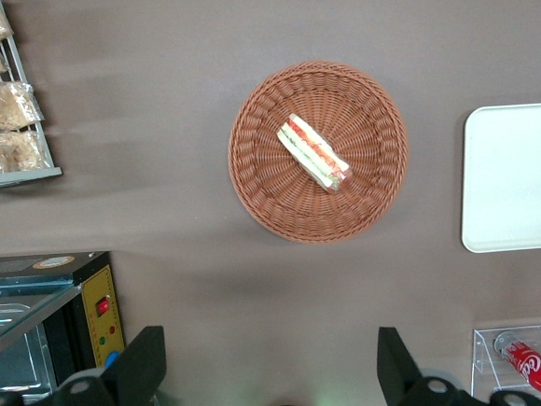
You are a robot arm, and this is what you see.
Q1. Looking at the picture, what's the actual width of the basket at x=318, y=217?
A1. roughly 28.8 centimeters

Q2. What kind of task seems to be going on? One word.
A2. Sorting

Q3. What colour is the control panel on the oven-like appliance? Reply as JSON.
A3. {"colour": "yellow"}

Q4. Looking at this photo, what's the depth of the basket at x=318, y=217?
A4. roughly 64.6 centimeters

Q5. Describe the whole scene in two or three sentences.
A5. A wrapped sandwich lies in a round woven basket on a plain grey-brown surface, with a white rectangular tray to the right. A rack of packaged food and an oven-like appliance are on the left, and a red bottle or can sits in a clear container at the lower right. Two dark gripper fingers reach in from the bottom edge.

